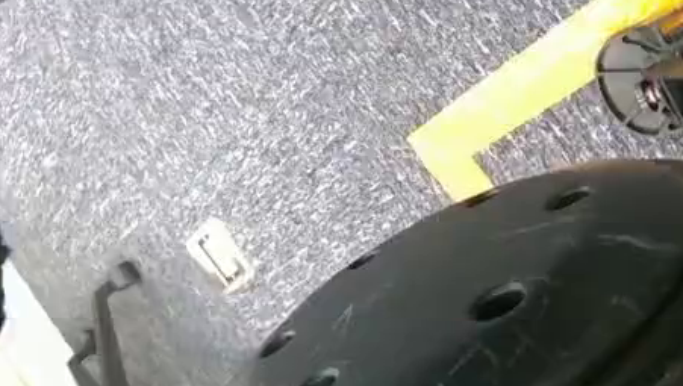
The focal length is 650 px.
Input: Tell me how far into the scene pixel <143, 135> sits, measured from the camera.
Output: Maybe 64 centimeters.
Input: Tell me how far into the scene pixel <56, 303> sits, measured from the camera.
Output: Maybe 76 centimeters.
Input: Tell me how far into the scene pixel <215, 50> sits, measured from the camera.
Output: Maybe 58 centimeters.
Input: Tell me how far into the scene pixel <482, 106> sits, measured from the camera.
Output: Maybe 49 centimeters.
